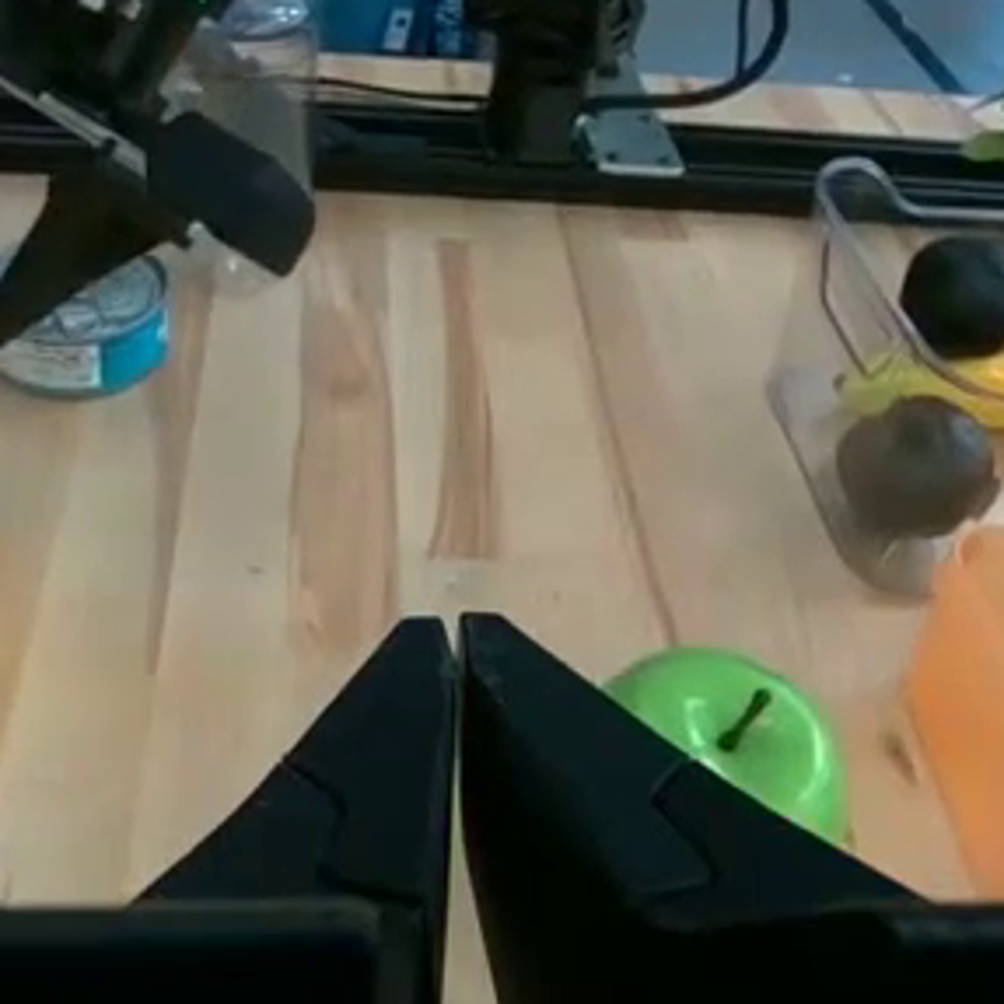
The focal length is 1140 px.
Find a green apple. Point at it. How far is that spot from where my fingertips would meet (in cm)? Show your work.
Where the fingertips would meet: at (476, 677), depth ≈ 10.9 cm
Green apple: at (715, 704), depth ≈ 32.0 cm
Ahead = object depth - fingertip depth = 32.0 - 10.9 = 21.1 cm
Right of the fingertips ≈ 8.8 cm
Down from the fingertips ≈ 4.4 cm
Total distance = sqrt(ahead^2 + right^2 + down^2) = sqrt(21.1^2 + 8.8^2 + 4.4^2) = 23.3 cm
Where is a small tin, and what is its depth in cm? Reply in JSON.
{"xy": [96, 348], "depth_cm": 48.4}
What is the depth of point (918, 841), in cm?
37.0
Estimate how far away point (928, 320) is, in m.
0.496
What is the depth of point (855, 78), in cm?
285.0
